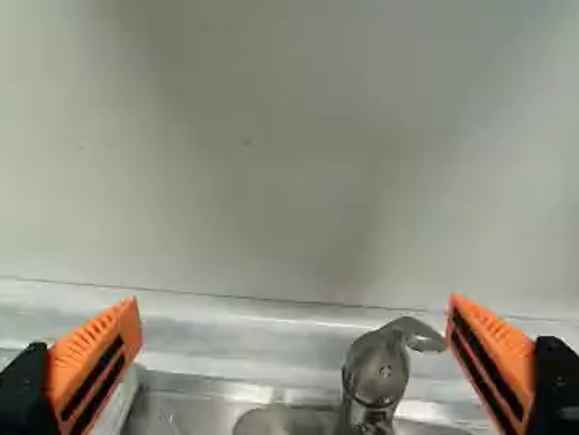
is the camera less than 20 cm away from the spot at (284, 427)
Return a boolean. False
Give me the range from the camera to the spot at (511, 349). Close to 13.5 cm.
Looking at this photo, what's the depth of the faucet lever at (383, 362)? Roughly 26.5 cm from the viewpoint.
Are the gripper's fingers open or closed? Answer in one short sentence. The gripper's fingers are wide open.
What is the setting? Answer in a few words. A sink against a wall
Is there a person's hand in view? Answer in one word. No
